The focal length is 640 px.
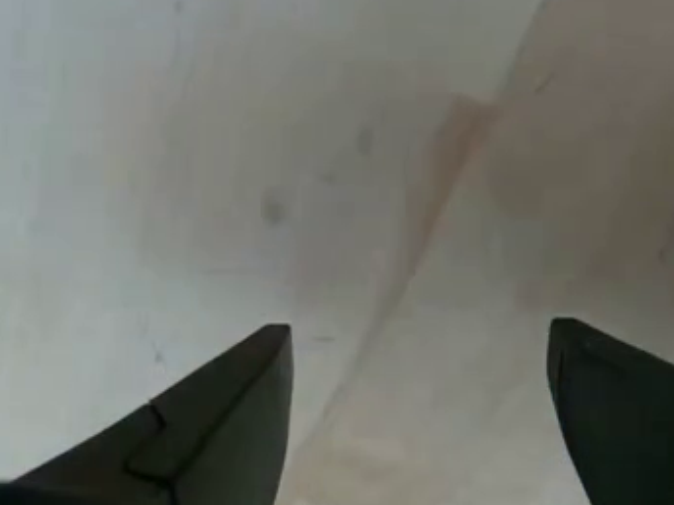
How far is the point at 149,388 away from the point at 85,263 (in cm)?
2.9

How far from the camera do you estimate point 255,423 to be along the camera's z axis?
0.083 meters

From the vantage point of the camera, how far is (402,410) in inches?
4.98

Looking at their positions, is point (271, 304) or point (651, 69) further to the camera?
point (271, 304)

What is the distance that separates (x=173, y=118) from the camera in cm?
10.4

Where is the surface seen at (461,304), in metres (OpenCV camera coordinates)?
(0.023, 0.009, 0.115)

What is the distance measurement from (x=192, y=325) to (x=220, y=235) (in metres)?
0.020

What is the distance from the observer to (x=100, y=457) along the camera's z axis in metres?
0.063

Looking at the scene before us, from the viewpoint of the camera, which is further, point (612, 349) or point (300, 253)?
point (300, 253)

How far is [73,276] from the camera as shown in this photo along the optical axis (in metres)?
0.118

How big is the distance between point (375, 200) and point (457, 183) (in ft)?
0.046

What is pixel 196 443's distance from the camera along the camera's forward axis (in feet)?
0.215

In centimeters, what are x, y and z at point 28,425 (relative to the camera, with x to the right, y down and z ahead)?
(-6.3, 3.6, 13.3)

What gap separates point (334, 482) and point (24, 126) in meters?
0.092

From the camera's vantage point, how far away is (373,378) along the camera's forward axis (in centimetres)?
12.4

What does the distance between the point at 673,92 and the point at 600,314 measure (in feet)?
0.133

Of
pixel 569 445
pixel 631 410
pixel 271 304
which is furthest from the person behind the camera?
pixel 271 304

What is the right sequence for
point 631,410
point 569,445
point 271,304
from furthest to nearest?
point 271,304, point 569,445, point 631,410

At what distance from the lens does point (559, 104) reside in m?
0.099

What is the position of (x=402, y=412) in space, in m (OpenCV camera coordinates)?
(0.013, 0.032, 0.127)

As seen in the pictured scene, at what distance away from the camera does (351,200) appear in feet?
0.355

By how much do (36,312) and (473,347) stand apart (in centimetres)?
8.3
